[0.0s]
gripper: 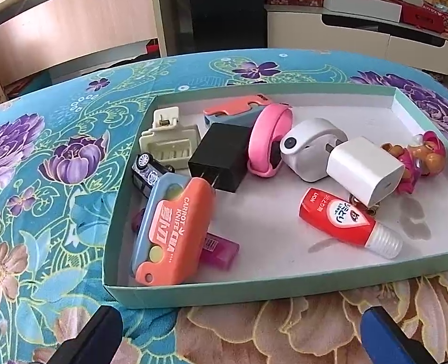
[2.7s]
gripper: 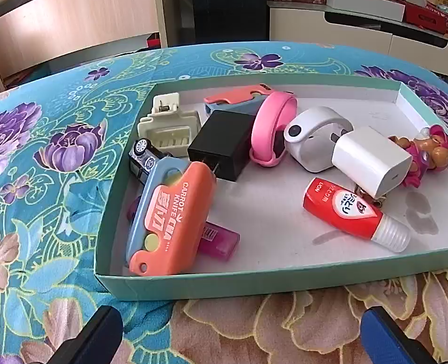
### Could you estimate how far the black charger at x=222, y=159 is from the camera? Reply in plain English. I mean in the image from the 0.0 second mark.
Close to 21.7 cm.

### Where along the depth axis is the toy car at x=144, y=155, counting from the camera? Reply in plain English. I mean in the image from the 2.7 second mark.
I'd say 20.1 cm.

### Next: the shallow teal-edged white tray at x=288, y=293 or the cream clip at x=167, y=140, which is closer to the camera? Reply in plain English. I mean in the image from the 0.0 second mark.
Looks like the shallow teal-edged white tray.

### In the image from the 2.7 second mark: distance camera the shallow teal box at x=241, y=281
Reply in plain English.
I'd estimate 13.8 cm.

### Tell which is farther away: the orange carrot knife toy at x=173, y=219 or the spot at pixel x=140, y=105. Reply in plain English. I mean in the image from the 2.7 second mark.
The spot at pixel x=140, y=105 is deeper.

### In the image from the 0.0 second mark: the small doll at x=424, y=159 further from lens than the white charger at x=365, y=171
Yep.

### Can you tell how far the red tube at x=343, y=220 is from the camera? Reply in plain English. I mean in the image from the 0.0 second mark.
I'd estimate 17.4 cm.

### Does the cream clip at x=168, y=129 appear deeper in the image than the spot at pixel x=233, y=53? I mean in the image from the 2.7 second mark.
Nope.

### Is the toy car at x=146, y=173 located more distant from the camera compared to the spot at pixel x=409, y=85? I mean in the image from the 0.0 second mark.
Nope.

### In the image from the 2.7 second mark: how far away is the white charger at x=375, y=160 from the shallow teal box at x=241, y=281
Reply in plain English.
It's about 11.1 cm.

